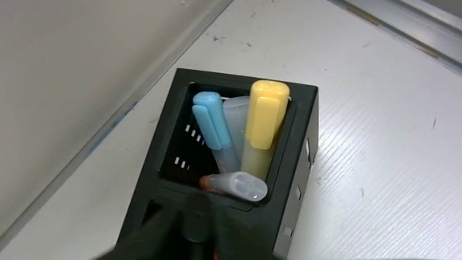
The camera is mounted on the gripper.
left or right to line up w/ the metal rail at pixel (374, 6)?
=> right
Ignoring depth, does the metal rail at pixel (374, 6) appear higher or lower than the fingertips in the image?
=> higher
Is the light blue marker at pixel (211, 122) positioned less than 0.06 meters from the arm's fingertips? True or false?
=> false
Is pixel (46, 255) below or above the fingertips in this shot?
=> below
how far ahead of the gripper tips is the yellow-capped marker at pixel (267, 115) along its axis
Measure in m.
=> 0.070 meters
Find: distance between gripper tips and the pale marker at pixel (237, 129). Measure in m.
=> 0.100 meters
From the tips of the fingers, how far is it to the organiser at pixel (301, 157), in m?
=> 0.098 meters
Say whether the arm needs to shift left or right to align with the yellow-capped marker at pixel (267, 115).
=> right
